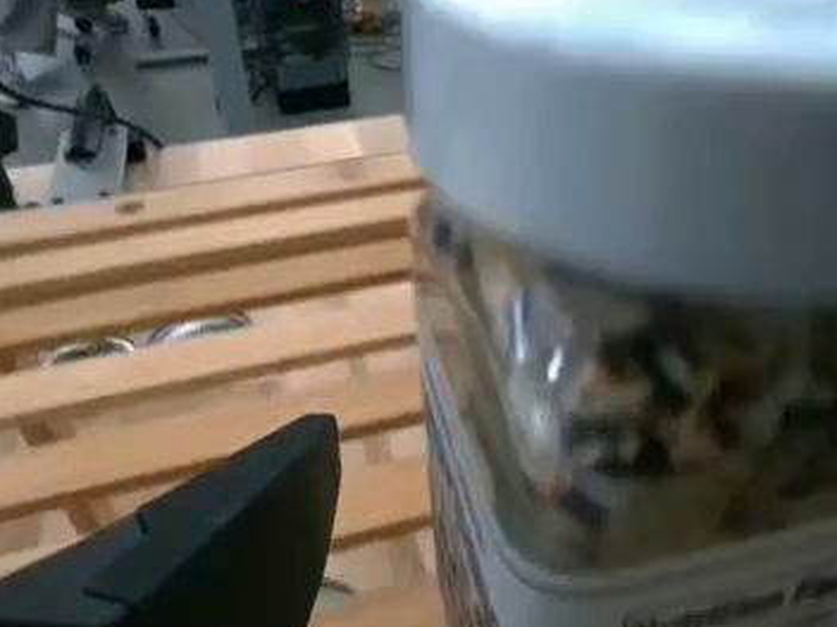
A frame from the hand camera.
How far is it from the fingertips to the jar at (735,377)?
around 6.4 centimeters
